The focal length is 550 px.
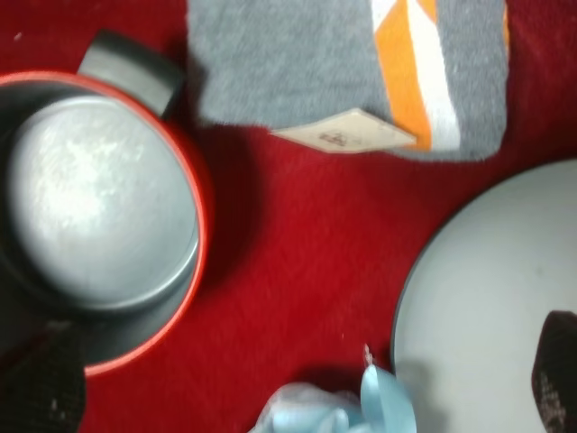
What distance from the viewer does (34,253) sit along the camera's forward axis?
1.111 feet

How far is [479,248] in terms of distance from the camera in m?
0.337

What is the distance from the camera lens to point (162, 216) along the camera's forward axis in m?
0.334

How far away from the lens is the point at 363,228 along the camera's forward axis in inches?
13.49

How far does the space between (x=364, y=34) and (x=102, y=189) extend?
0.177 m

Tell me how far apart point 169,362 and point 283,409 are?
0.088 metres

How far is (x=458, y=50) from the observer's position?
0.280m

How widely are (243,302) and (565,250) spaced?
0.202 meters

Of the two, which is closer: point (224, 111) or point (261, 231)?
point (224, 111)

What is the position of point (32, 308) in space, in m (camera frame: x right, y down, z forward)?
(-0.154, 0.057, 0.334)

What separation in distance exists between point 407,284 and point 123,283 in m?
0.174

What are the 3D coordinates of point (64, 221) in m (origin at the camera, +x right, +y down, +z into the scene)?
(-0.135, 0.005, 0.335)

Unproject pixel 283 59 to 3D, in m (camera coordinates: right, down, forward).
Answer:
(-0.002, -0.079, 0.283)

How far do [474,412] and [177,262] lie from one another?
215 mm

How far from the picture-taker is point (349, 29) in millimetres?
275

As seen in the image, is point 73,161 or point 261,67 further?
point 73,161

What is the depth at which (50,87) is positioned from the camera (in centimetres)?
29.1

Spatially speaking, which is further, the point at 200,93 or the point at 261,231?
the point at 261,231

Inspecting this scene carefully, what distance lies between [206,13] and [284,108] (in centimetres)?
6.6

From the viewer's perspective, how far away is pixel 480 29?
284 millimetres

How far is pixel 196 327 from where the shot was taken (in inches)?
13.90
